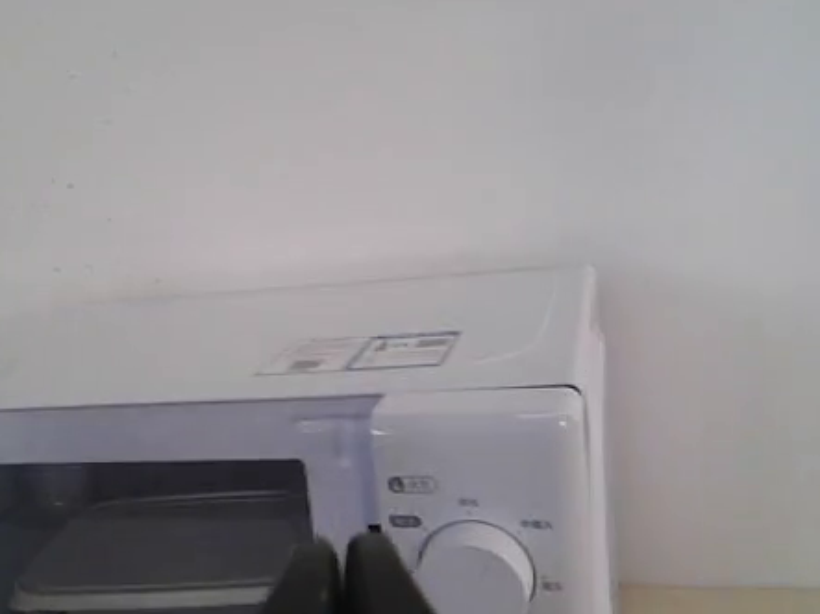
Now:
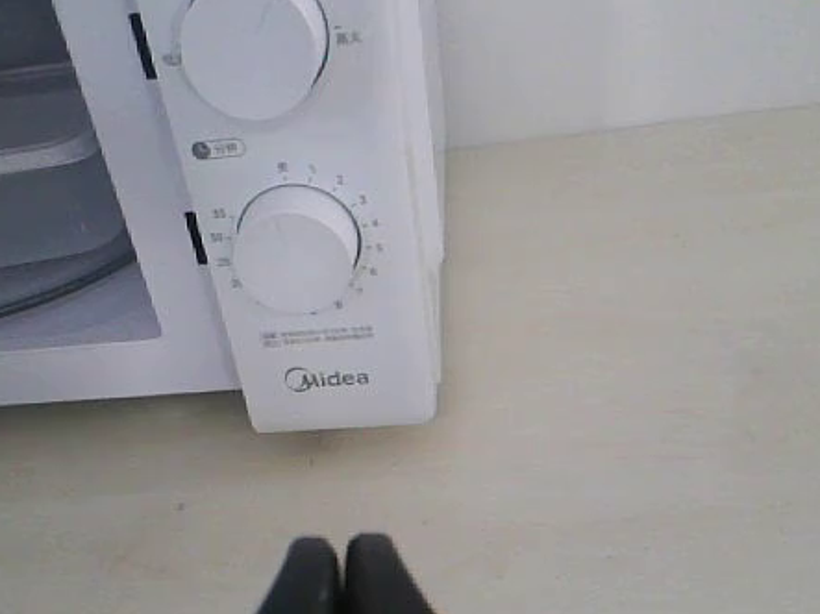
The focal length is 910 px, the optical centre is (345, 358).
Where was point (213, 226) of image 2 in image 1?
out of view
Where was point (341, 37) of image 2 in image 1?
[546, 585]
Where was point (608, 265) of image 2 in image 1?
out of view
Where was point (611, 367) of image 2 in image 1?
out of view
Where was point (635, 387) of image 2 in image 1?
out of view
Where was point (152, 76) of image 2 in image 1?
hidden
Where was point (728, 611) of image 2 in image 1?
out of view
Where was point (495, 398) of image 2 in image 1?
out of view
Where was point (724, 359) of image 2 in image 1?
out of view
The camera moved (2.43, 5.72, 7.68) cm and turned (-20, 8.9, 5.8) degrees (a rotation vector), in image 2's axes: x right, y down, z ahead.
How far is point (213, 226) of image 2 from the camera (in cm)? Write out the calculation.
Same point in image 1: out of view, so can't triangulate
Depth ≈ 34.2 cm
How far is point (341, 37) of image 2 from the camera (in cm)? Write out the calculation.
Same point in image 1: (546, 585)
Lens distortion: small
Without the rotation = (546, 585) rotated by (20, -8.9, -5.8) degrees = (403, 248)
Parallax in y = 248 - 37 = 211 px
Pixels from centre = 248 - 358 = -110 px
Depth = (focal length × move down - pixels from centre × move ahead) / parallax = (910 × 5.72 - (-110) × 7.68) / 211 = (5205.2 - (-844.8)) / 211 = 6050 / 211 = 28.7 cm
